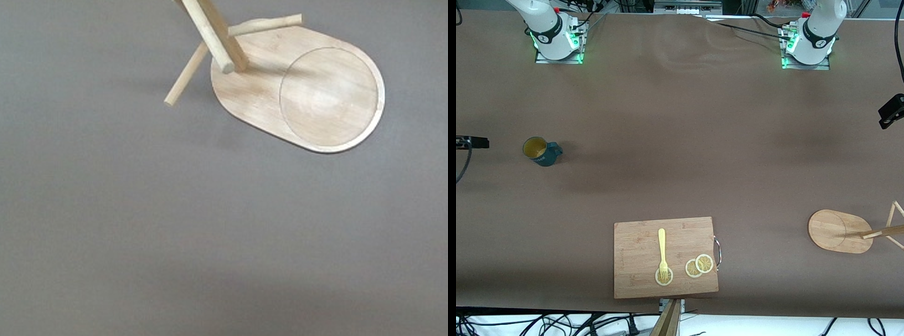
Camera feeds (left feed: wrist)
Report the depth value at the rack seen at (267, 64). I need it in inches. 23.6 inches
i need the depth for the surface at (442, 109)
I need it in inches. 22.0 inches
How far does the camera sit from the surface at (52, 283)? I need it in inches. 25.9 inches
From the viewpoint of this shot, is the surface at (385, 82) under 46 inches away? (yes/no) Yes
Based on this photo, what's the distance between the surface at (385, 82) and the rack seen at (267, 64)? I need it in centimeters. 14.6 centimeters
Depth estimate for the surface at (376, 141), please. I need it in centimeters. 57.5 centimeters
